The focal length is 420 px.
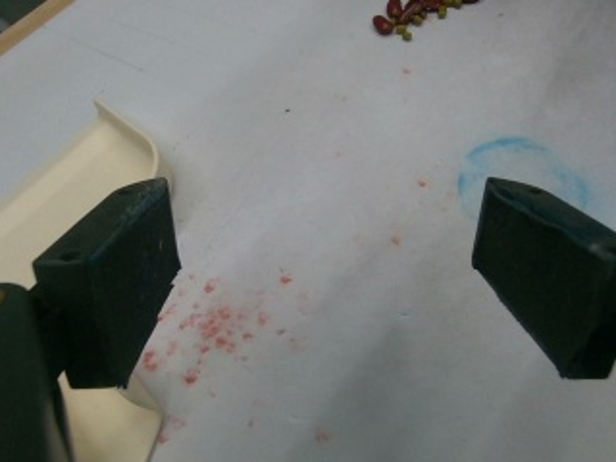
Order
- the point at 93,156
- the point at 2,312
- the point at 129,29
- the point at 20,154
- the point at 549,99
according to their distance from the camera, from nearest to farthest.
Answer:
the point at 2,312
the point at 549,99
the point at 93,156
the point at 20,154
the point at 129,29

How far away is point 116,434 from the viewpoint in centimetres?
14.5

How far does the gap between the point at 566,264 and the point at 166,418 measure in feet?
0.437

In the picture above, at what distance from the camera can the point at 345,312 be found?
15.1 centimetres

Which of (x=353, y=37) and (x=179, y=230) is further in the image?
(x=353, y=37)

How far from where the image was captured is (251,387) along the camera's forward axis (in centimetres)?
14.4

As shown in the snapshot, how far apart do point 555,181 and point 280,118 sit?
0.419 ft

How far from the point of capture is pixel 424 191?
0.170 meters

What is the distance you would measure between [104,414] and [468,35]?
0.237 metres

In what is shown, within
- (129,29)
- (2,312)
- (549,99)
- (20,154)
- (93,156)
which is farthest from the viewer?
(129,29)

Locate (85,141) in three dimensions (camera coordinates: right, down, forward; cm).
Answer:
(-12.8, -5.1, 23.6)

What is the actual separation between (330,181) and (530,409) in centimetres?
11.1

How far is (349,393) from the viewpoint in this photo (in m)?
0.136

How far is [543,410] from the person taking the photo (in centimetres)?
12.2

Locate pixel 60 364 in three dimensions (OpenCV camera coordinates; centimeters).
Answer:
(-4.4, 2.4, 7.3)

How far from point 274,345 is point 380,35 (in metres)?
0.177

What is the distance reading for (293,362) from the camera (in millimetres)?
146

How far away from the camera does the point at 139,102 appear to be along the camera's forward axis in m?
0.251

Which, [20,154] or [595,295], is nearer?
[595,295]

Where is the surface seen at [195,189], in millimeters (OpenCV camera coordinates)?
(-54, -20, 201)

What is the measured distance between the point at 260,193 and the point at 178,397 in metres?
0.091

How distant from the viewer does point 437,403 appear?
0.423 ft

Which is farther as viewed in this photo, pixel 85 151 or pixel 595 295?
pixel 85 151
